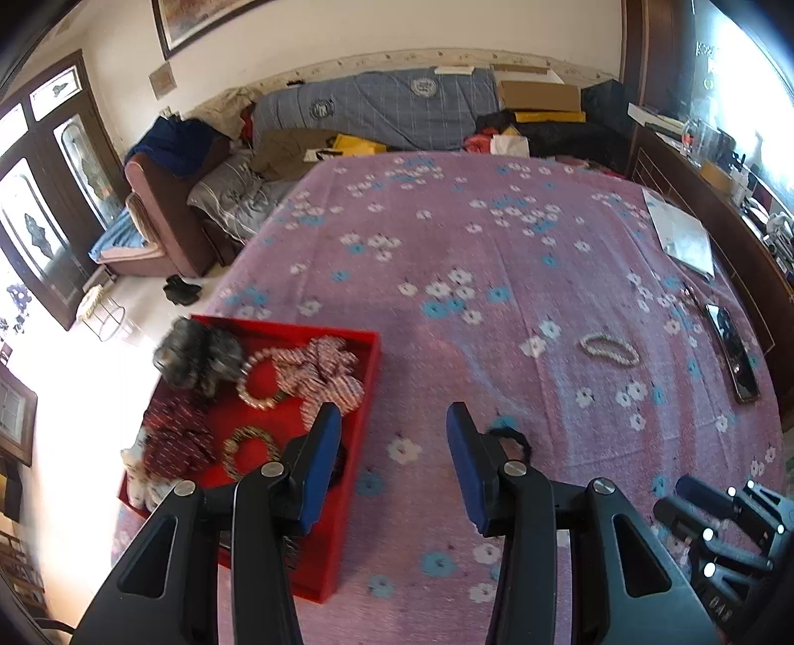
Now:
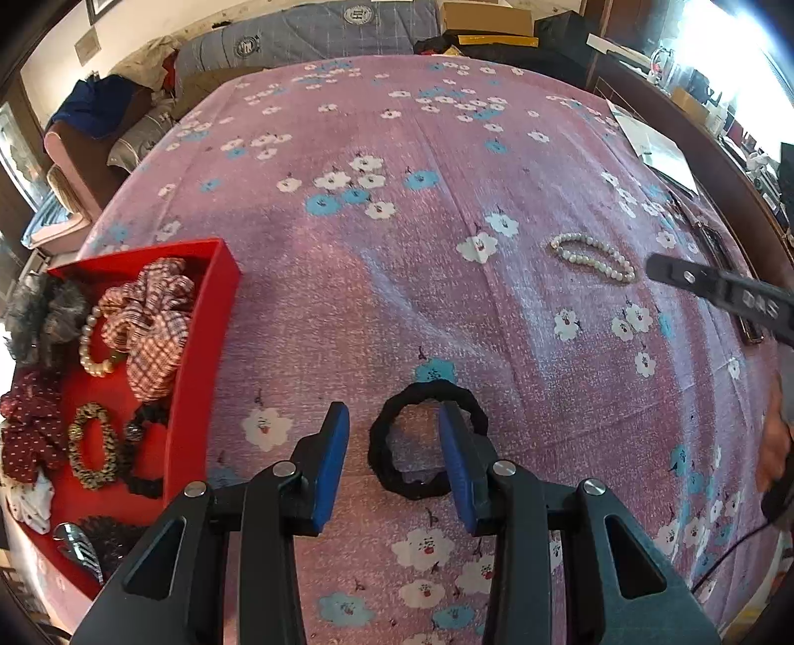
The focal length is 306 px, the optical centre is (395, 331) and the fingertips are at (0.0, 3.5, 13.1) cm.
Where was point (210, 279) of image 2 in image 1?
[374, 359]
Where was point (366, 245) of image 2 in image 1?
[465, 343]
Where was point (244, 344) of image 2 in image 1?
[387, 399]
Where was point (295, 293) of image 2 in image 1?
[420, 370]
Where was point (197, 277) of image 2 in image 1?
[359, 354]
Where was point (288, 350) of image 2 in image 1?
[418, 405]
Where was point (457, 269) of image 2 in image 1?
[520, 361]
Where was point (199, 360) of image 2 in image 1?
[366, 408]
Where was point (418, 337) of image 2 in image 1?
[495, 402]
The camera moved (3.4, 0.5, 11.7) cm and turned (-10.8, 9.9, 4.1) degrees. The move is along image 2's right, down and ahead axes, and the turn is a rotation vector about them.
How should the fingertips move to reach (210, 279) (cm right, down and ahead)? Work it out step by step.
In image 1: (374, 359)
Lens distortion: too large to triangulate
Estimated depth ≈ 13.7 cm
Right of the camera ≈ -9.6 cm
Down from the camera ≈ -2.7 cm
Offset = (right, down, depth) - fingertips = (-9.6, -2.7, 13.7) - (0.0, 3.5, 13.1) = (-9.6, -6.2, 0.6) cm
Would the fingertips close on that exact spot? no
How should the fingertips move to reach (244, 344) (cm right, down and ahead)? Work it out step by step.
In image 1: (387, 399)
Lens distortion: too large to triangulate
Estimated depth ≈ 15.6 cm
Right of the camera ≈ -8.4 cm
Down from the camera ≈ 0.7 cm
Offset = (right, down, depth) - fingertips = (-8.4, 0.7, 15.6) - (0.0, 3.5, 13.1) = (-8.4, -2.8, 2.5) cm
Would the fingertips close on that exact spot? no
